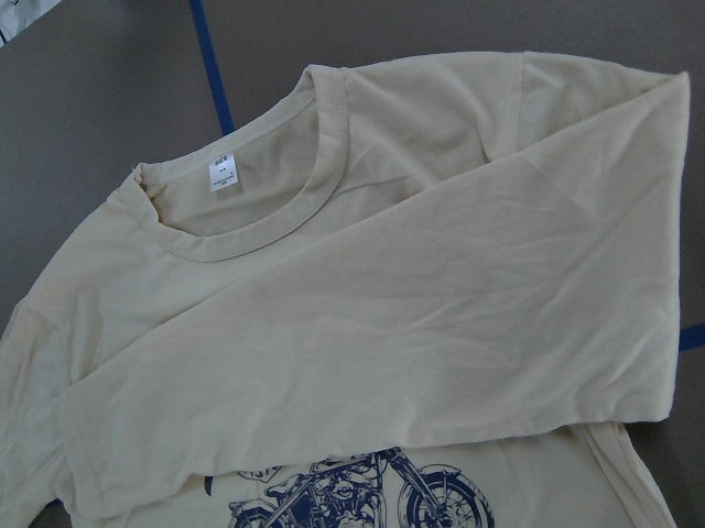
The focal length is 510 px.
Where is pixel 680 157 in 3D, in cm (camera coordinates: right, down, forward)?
(15.1, -4.8, 23.5)

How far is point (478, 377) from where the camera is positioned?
266mm

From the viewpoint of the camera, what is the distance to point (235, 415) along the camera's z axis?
0.33 m

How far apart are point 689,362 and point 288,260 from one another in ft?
0.72

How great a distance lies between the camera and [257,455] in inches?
12.55

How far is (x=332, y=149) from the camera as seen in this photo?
0.31 metres

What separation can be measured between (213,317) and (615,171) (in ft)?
0.83

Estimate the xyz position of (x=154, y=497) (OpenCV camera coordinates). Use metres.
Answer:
(-0.137, 0.162, 0.350)

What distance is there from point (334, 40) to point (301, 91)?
40 millimetres

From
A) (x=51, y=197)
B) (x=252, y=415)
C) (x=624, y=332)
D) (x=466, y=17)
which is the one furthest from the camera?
(x=51, y=197)

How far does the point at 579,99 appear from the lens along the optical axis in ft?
0.87

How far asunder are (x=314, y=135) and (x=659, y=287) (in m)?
0.21

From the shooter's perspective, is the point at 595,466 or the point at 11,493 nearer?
the point at 595,466

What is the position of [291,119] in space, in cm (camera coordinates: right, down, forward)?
(-4.1, -9.4, 33.4)

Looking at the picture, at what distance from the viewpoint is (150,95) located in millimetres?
391

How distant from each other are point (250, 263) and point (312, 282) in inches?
2.08

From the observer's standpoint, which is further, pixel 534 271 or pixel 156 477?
pixel 156 477

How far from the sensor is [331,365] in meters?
0.30

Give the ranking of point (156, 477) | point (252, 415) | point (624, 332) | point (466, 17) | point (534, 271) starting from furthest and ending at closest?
point (156, 477) > point (252, 415) > point (466, 17) > point (534, 271) > point (624, 332)

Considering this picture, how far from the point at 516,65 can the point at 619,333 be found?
5.89 inches

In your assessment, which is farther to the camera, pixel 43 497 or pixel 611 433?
pixel 43 497

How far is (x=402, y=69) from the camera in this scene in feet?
0.99

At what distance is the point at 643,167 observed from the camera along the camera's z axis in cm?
23.9
